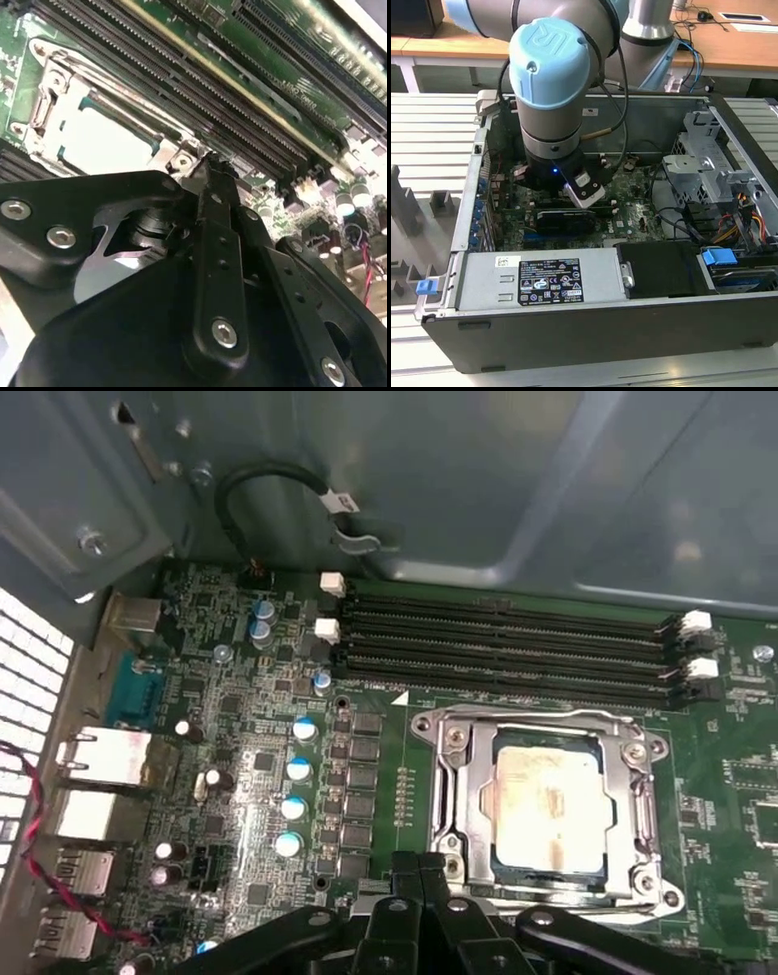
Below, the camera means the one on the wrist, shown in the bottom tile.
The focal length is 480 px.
In this image, which is closer: the surface at (133, 430) or the cpu cover seen at (632, 805)? Answer in a sentence.
When the surface at (133, 430) and the cpu cover seen at (632, 805) are compared by distance to the camera, the closer is the surface at (133, 430).
Find the distance between the surface at (773, 791) and the camera. Answer in a sentence.
In this image, the depth of the surface at (773, 791) is roughly 189 mm.
Seen from the camera, which is farther off, the surface at (311, 958) or the surface at (269, 803)? Answer in a sentence.
Of the surface at (311, 958) and the surface at (269, 803), the more distant from the viewpoint is the surface at (269, 803).
